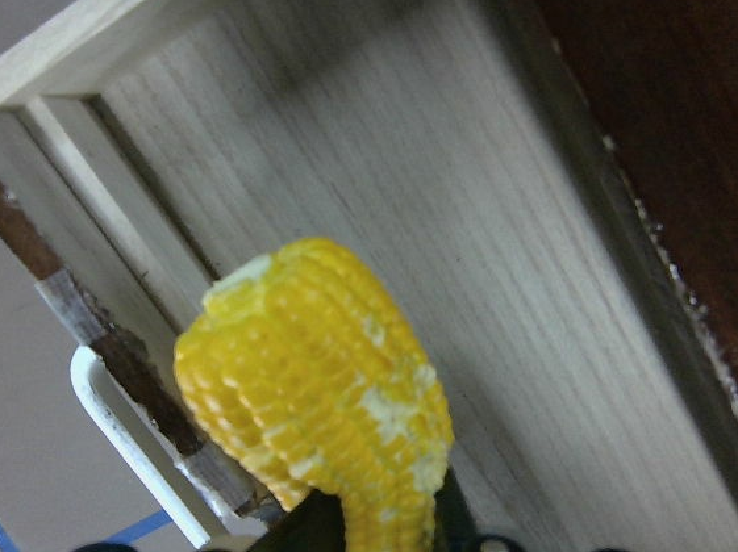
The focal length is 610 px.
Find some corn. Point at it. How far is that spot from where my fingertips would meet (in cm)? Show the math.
Where the fingertips would meet: pixel (379, 501), depth ≈ 16.0 cm
Corn: pixel (304, 371), depth ≈ 13.2 cm
Forward = object depth - fingertip depth = 13.2 - 16.0 = -2.8 cm
Right of the fingertips ≈ -1.8 cm
Down from the fingertips ≈ -3.8 cm
Distance = √(forward² + right² + down²) = √((-2.8)² + (-1.8)² + (-3.8)²) = 5.1 cm
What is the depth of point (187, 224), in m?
0.218
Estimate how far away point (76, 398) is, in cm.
35.9
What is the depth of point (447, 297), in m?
0.229
